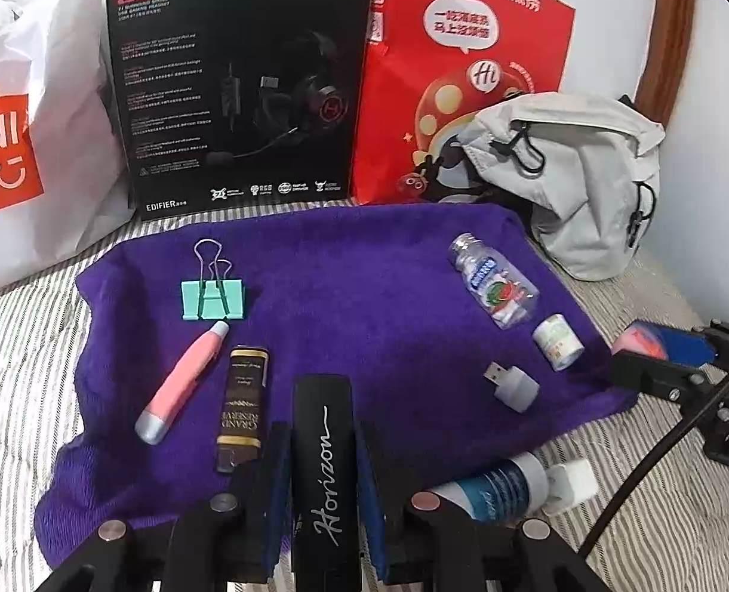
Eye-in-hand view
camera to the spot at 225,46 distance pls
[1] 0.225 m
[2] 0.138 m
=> 1
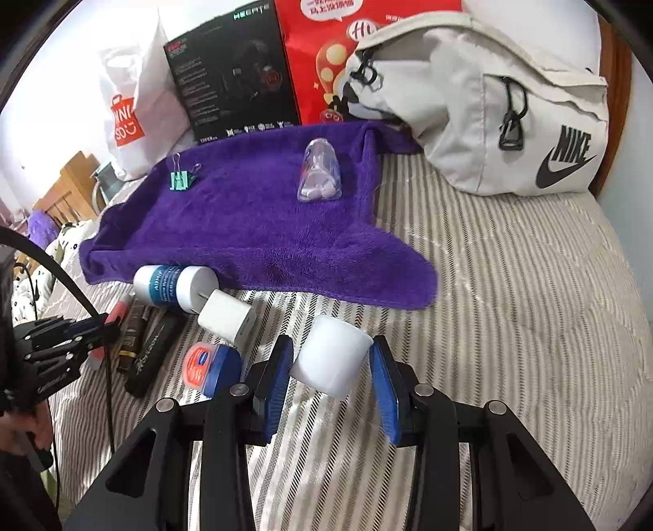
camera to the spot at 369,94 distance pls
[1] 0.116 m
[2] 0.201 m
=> 2
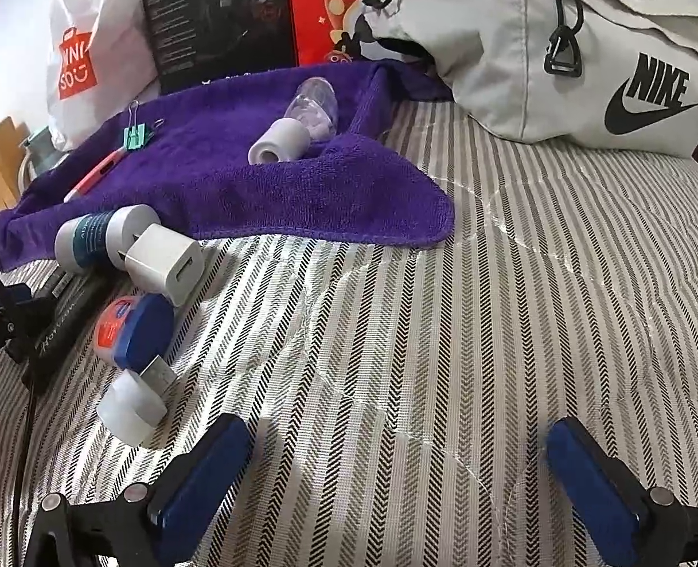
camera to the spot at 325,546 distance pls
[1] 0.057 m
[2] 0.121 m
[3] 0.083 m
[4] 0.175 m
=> 3
